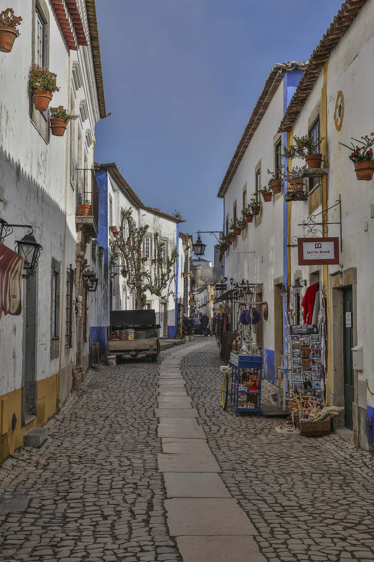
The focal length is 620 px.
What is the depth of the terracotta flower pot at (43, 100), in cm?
783.2
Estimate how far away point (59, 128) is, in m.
9.312
